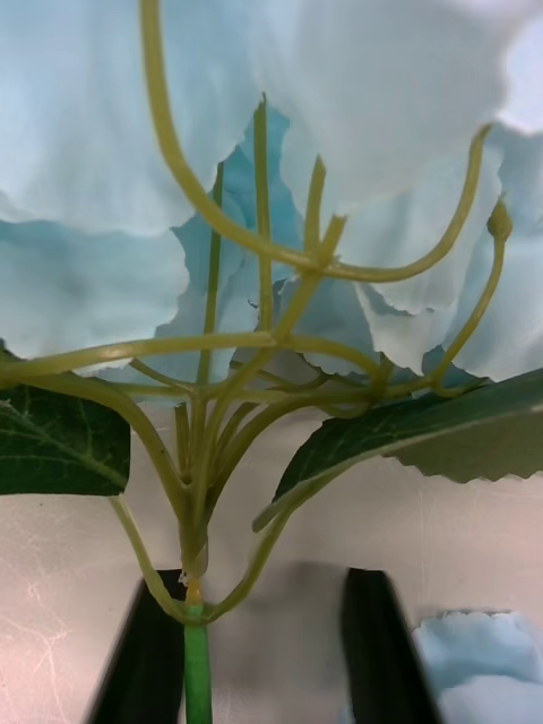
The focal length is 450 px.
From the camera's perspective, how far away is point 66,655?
10.4cm

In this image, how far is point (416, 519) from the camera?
0.108 metres

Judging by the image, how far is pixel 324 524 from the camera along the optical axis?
0.351 feet

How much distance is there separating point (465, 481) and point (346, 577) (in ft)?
0.121

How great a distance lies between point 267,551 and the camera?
0.106 meters

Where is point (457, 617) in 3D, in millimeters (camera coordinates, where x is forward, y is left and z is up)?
(108, -46, -63)

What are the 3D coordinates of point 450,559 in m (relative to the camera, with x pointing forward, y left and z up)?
(0.108, -0.045, -0.048)

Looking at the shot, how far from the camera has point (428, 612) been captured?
0.353 ft

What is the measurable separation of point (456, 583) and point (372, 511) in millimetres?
28

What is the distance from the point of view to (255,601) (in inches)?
4.17

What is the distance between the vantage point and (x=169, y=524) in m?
0.105

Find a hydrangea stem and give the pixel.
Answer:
(197,668)

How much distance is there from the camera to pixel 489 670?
0.109m

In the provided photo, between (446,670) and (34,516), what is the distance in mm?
106

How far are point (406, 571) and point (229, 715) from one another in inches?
2.16
